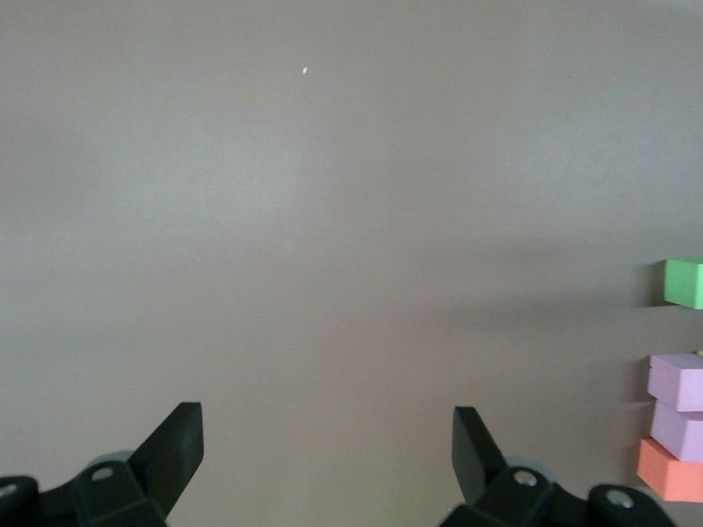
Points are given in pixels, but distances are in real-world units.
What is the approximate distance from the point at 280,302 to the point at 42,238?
369 mm

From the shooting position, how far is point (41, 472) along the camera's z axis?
2.239ft

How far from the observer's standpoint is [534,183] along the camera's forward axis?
590 mm

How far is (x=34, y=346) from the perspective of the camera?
653 mm

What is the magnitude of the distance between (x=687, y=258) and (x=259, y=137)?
626 mm

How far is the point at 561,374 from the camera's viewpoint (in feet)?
2.05

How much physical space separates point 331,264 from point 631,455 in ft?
1.76

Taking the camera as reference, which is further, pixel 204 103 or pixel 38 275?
pixel 38 275

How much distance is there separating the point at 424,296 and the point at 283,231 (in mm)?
224

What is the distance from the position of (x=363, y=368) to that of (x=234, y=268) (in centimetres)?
24.1

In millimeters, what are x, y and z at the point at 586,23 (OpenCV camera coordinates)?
(306, -324, 559)

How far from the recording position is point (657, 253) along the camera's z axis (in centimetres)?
59.6

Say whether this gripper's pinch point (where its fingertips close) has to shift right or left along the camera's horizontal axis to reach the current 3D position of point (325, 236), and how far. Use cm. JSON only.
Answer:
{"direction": "left", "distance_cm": 3.2}

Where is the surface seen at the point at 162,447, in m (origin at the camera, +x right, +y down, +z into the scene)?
(-0.055, 0.051, 0.120)

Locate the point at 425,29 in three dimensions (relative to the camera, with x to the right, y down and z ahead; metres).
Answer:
(0.095, -0.322, 0.568)

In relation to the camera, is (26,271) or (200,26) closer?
(200,26)

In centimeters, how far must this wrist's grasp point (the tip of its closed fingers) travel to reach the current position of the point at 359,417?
51.1

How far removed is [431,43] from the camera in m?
0.57

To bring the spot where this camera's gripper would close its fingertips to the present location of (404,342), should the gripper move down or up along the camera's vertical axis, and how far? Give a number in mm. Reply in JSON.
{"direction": "down", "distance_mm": 46}

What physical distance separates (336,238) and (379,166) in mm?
118

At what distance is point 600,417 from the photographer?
0.63 meters

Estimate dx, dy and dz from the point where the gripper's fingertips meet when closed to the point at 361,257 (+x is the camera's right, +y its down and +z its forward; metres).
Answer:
(0.020, -0.078, 0.449)

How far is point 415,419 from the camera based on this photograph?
0.64 m

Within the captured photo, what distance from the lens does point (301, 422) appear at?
652 millimetres
